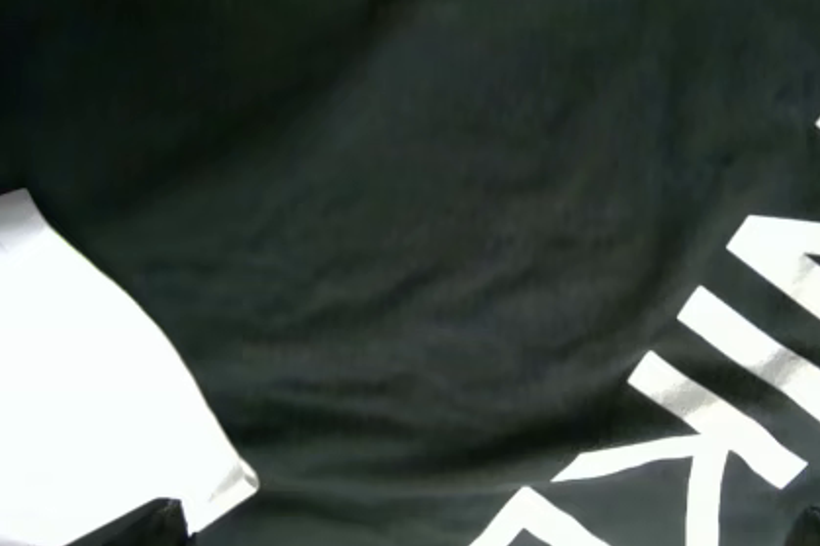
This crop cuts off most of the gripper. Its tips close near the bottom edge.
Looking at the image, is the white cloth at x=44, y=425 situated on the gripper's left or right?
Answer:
Left.
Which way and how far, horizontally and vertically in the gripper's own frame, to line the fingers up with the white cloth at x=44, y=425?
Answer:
Left: 16.4 cm / down: 6.6 cm.
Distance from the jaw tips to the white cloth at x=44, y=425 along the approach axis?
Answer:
11.9 cm.
